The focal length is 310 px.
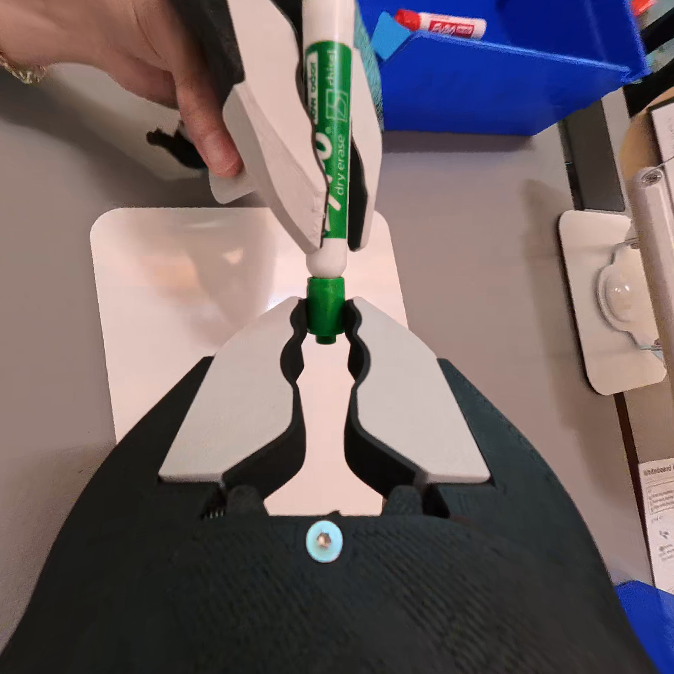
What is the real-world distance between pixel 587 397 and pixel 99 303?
485mm

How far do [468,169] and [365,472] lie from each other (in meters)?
0.367

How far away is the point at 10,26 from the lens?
0.445 feet

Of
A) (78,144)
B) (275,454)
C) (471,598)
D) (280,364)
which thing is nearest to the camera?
(471,598)

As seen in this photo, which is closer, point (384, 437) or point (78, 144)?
point (384, 437)

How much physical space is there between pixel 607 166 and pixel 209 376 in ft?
1.981

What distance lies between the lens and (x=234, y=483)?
64 millimetres

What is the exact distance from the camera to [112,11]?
0.391 ft

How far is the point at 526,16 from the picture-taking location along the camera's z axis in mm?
365

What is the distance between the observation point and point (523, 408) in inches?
13.18

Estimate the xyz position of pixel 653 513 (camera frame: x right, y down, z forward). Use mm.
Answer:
(373, 208, 399)

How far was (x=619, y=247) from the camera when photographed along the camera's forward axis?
41.6cm

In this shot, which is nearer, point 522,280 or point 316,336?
point 316,336

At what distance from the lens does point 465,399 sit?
0.083 metres

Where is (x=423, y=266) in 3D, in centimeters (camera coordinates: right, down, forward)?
(8.1, -6.9, 30.2)

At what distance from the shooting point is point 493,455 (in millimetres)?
70

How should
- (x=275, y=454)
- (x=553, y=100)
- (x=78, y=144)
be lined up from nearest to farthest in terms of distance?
(x=275, y=454) → (x=78, y=144) → (x=553, y=100)

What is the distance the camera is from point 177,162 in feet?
0.722

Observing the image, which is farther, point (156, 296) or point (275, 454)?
point (156, 296)

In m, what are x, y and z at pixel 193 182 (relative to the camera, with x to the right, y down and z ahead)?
(-0.108, -0.116, 0.224)

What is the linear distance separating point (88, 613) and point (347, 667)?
1.38 inches

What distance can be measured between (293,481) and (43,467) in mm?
152

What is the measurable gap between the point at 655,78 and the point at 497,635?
2.385 meters
